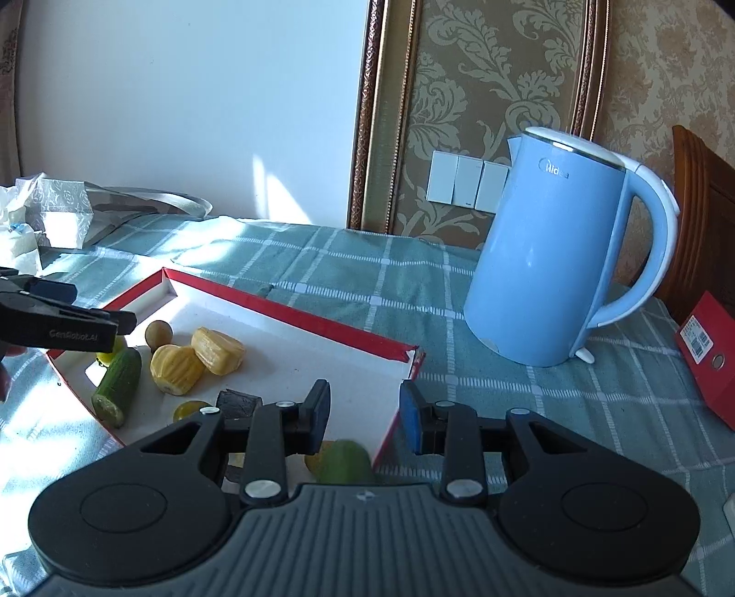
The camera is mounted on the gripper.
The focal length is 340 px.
What is the depth value of point [487, 365]? Answer: 33.5 cm.
Figure out whether point [248, 430] or point [183, 376] is nearer the camera. Answer: Point [248, 430].
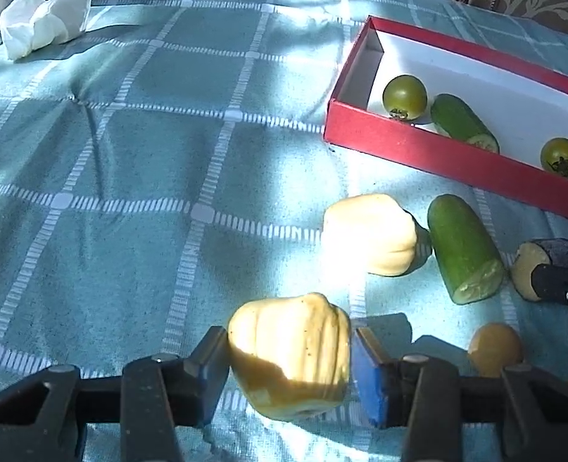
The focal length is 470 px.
What is the depth value of point [507, 153]? Answer: 34.8 cm.
Figure out whether point [104, 210] or point [456, 440] is nearer the camera. Answer: Point [456, 440].
